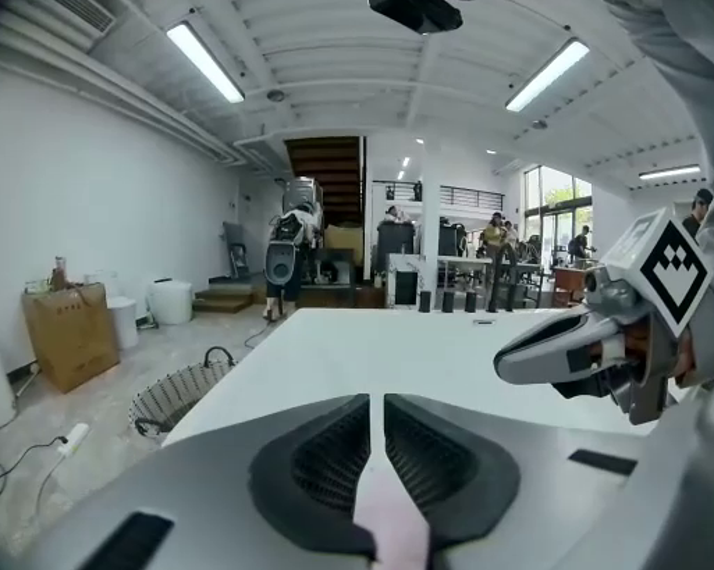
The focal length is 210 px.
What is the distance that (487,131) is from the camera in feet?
8.463

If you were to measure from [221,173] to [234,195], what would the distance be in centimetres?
57.3

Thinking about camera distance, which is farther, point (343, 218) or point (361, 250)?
point (343, 218)

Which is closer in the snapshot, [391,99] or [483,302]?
[391,99]

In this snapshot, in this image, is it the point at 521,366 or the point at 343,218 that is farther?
the point at 343,218

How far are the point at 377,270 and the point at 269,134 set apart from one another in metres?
2.736

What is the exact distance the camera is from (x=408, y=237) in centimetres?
318.9

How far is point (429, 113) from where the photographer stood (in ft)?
8.118

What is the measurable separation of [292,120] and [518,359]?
12.171 ft

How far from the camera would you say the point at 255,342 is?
5.959 ft

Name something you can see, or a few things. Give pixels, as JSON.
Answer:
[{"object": "wire basket", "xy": [181, 394]}]

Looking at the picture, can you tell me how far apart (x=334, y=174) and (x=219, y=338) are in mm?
3394

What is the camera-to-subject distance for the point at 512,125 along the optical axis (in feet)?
7.401

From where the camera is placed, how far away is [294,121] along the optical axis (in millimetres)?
2699

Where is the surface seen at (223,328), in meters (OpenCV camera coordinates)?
(-1.481, 0.468, 2.125)

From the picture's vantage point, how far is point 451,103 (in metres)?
2.152

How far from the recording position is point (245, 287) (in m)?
3.173

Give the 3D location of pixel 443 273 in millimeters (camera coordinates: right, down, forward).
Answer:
(1323, -191, 3068)
